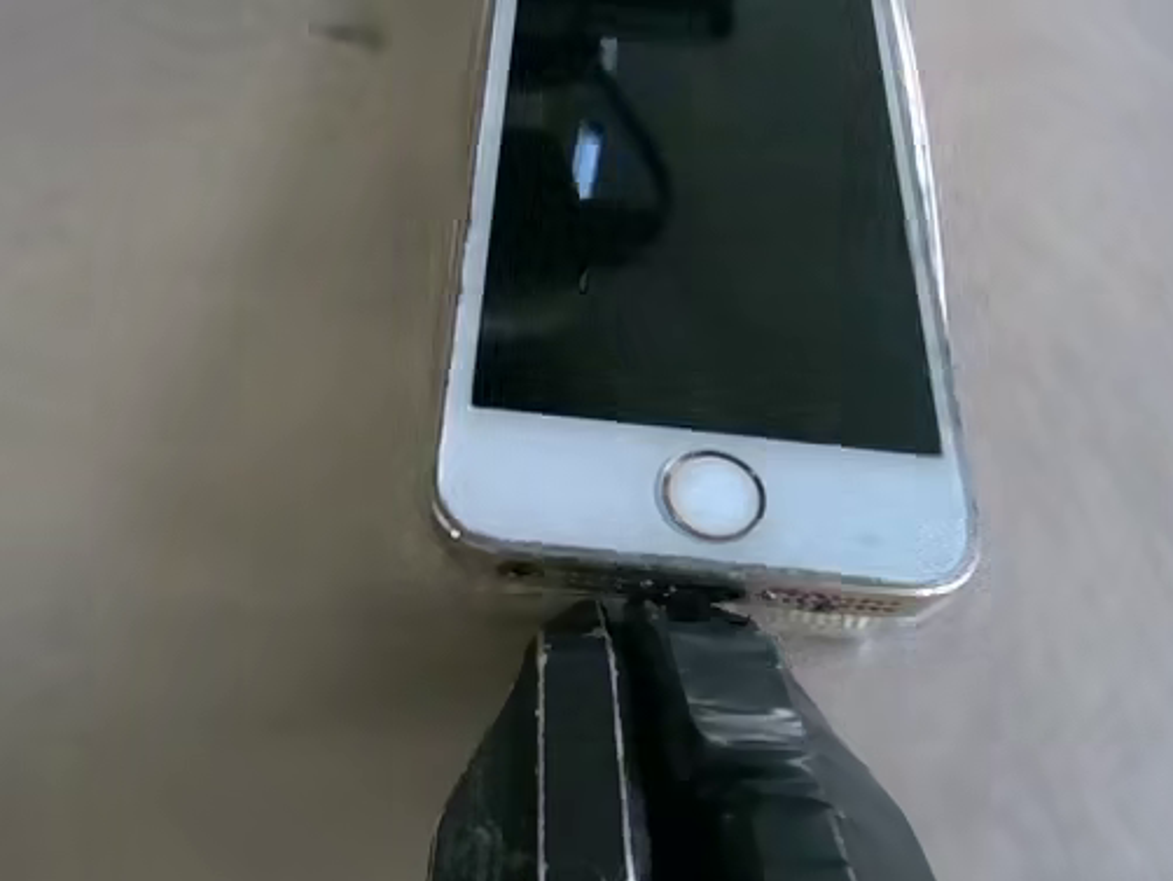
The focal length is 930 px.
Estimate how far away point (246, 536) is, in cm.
10.3
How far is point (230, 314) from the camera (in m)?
0.113
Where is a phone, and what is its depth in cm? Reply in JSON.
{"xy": [699, 391], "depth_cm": 9.9}
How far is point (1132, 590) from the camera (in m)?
0.113
